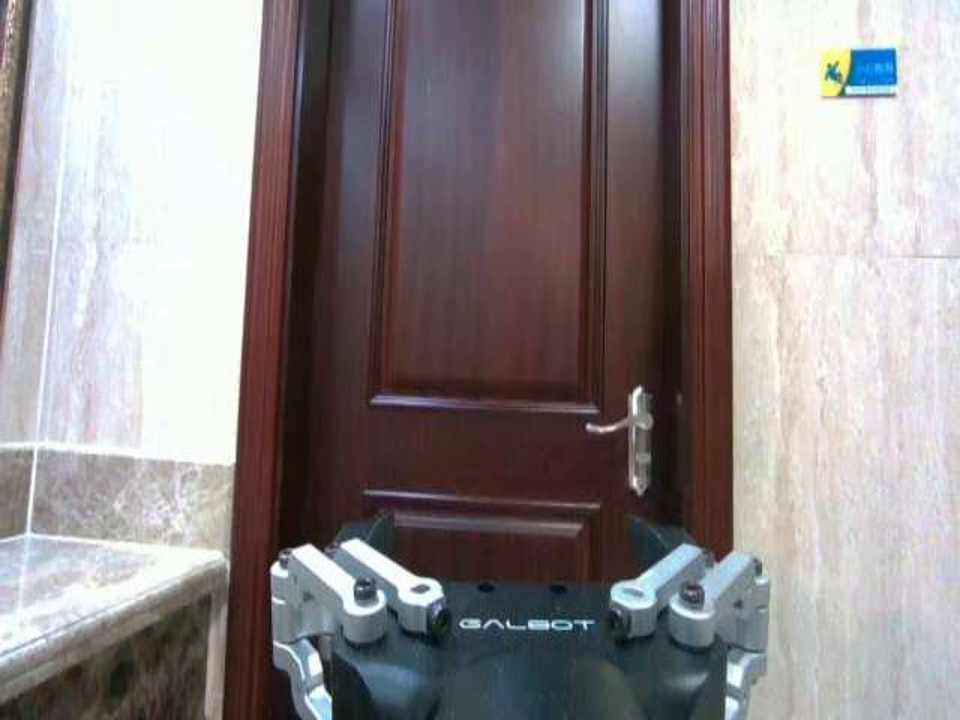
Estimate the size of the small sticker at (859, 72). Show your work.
Actual span ~ 12.1 cm
Edge pixels: (821, 72), (896, 72)
Span in pixels = 896 - 821 = 75 px
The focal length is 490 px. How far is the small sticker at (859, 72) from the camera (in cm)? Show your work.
Depth = focal length * actual span / span in pixels = 490 * 12.1 / 75 = 79.1 cm
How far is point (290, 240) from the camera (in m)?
0.867
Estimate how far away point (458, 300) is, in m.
0.946
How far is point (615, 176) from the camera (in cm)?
94.6
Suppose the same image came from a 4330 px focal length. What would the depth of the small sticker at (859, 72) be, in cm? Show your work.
Depth = focal length * actual span / span in pixels = 4330 * 12.1 / 75 = 698.6 cm
